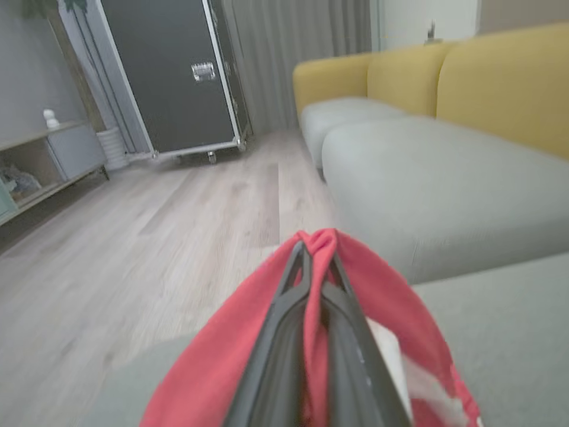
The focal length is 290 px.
The surface at (175, 183) is at a depth of 2.21 m.
The surface at (325, 166) is at a depth of 1.42 m.
The surface at (246, 55) is at a depth of 3.17 m.
The surface at (493, 15) is at a depth of 1.33 m.
The surface at (480, 18) is at a depth of 1.42 m.
The surface at (44, 302) is at a depth of 1.15 m.
